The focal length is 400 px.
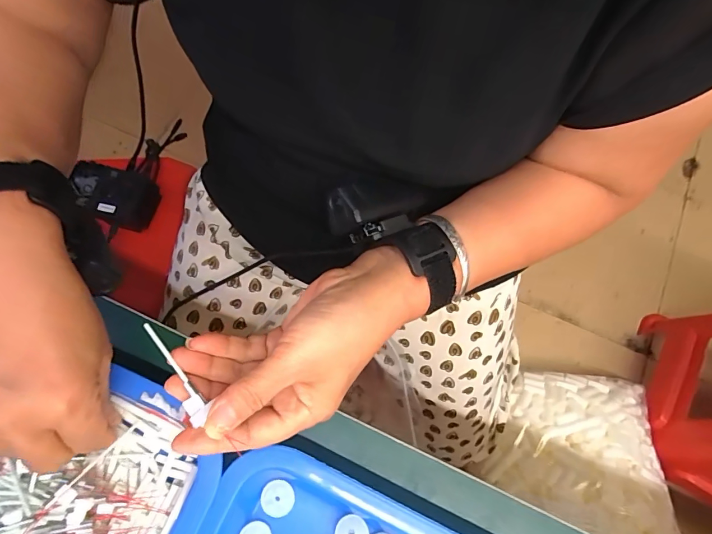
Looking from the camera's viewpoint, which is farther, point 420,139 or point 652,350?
point 652,350

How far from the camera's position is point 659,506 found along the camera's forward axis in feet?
2.40

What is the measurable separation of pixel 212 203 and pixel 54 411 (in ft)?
1.09

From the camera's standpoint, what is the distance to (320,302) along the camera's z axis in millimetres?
232

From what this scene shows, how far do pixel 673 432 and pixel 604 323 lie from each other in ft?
0.95

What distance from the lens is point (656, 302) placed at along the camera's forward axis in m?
1.12

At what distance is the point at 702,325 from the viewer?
0.89m

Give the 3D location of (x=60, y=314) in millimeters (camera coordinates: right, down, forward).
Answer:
(-156, 25, 209)

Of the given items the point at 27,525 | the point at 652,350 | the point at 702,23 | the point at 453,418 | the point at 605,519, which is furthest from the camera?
the point at 652,350

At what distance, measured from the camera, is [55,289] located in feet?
0.69

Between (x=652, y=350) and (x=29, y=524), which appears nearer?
(x=29, y=524)

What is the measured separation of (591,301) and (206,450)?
1.17m

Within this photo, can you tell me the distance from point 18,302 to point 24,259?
23 millimetres

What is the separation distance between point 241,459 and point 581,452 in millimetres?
760

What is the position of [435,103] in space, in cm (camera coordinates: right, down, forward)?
(4.6, -9.5, 23.5)

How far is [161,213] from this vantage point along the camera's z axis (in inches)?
25.40

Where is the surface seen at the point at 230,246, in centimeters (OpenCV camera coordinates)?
(-15.1, -2.4, 47.9)

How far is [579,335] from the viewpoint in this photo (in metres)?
1.09

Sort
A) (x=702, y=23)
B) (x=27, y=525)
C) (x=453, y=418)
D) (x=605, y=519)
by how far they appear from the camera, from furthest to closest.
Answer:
(x=605, y=519), (x=453, y=418), (x=27, y=525), (x=702, y=23)

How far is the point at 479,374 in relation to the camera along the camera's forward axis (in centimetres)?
52.0

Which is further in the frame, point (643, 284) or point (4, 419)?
point (643, 284)

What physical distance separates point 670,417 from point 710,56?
93.2 cm

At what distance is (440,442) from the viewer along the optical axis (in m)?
0.60
